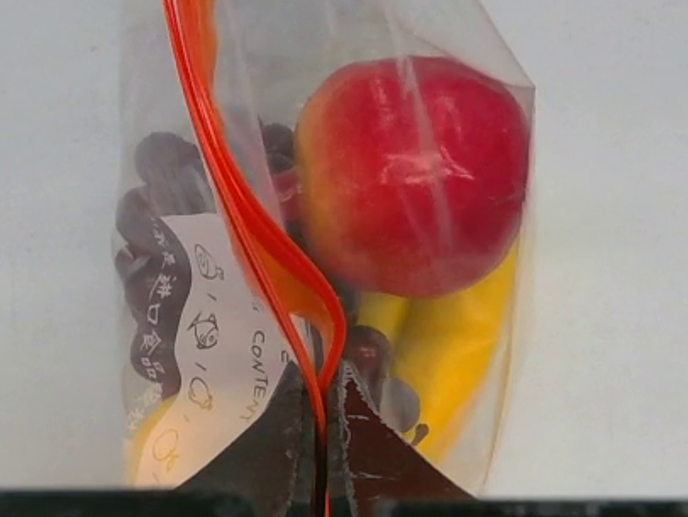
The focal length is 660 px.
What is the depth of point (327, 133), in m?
0.18
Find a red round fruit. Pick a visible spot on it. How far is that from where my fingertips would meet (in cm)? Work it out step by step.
Where the fingertips would meet: at (320, 374), depth ≈ 14.9 cm
Red round fruit: at (419, 172), depth ≈ 17.3 cm
Forward = object depth - fingertip depth = 17.3 - 14.9 = 2.4 cm
Right of the fingertips ≈ 2.6 cm
Down from the fingertips ≈ -5.0 cm
Total distance = √(forward² + right² + down²) = √(2.4² + 2.6² + (-5.0)²) = 6.1 cm
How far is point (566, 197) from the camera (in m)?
0.28
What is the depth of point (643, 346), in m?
0.27
